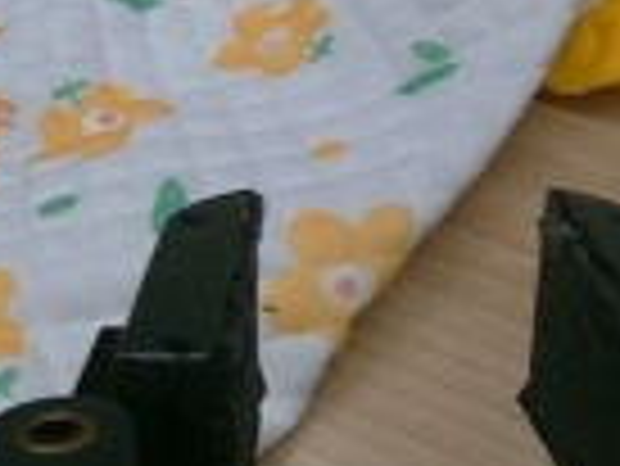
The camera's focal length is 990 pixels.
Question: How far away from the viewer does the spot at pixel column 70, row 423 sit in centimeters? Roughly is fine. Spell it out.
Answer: Seven centimetres.

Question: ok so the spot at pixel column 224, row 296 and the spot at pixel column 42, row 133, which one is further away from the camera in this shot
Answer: The spot at pixel column 42, row 133.

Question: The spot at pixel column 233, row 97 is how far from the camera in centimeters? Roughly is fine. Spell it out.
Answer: Twenty-one centimetres.

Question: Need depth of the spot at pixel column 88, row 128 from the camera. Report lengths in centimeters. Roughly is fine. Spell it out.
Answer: Twenty centimetres.

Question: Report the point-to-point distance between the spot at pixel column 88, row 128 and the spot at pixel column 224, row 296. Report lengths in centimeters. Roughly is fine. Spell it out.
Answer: Thirteen centimetres.

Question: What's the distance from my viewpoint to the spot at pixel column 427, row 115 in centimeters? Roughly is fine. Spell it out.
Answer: Nineteen centimetres.

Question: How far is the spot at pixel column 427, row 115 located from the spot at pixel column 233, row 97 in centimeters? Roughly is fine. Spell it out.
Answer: Four centimetres.

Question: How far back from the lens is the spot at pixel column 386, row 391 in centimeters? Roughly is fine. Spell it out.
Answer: Eighteen centimetres.

